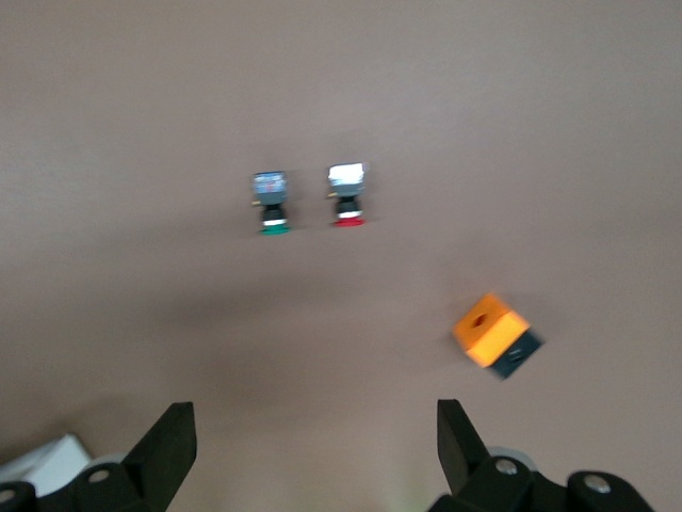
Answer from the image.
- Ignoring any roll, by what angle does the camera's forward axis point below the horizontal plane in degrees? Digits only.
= 76
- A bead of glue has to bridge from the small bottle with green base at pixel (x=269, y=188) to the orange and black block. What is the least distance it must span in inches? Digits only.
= 10.3
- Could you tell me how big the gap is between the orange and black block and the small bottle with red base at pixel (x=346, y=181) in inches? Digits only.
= 7.5
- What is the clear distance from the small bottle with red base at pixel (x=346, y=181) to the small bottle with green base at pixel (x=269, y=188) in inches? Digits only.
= 2.1
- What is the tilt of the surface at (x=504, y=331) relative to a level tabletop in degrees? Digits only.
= 9
